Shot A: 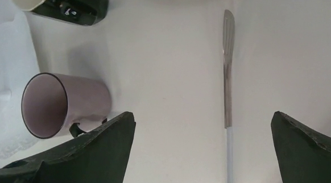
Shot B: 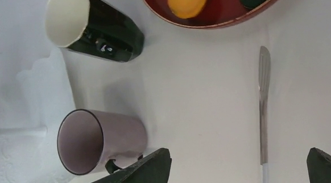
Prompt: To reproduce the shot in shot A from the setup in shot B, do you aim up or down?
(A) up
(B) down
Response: (B) down

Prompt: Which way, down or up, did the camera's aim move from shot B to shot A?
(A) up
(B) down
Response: (B) down

